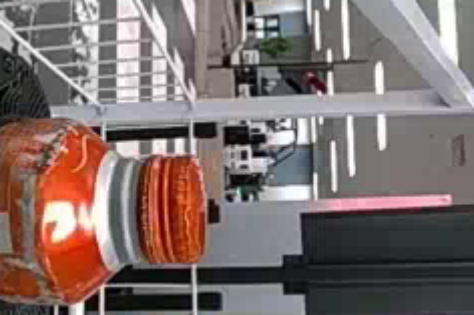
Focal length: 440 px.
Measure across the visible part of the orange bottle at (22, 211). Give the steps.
Actual size ≈ 6.1 cm
Opposite edges: (22, 119), (22, 301)
Size in the image = 301 - 119 = 182 px
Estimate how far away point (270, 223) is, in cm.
198.3
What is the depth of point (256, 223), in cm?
199.7
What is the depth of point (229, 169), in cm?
777.2
